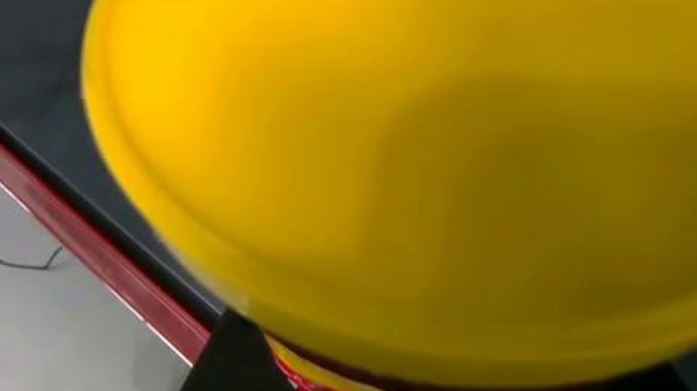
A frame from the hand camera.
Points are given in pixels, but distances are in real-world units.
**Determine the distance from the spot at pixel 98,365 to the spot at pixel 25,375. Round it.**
18 cm

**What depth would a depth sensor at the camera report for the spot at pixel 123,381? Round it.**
114 cm

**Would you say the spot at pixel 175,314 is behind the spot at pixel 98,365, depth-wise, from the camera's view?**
no

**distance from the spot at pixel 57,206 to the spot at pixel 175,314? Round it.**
12 cm

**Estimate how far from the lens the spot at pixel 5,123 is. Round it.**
35 cm

